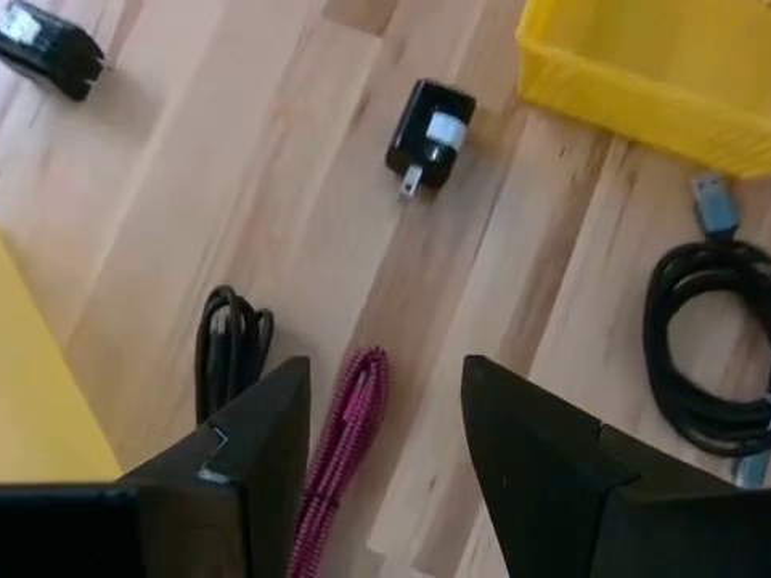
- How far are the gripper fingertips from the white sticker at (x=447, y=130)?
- 17.0 cm
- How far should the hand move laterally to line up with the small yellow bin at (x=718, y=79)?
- right: 18.8 cm
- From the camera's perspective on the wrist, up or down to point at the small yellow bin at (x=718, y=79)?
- up
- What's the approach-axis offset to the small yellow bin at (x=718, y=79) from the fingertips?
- 20.4 cm
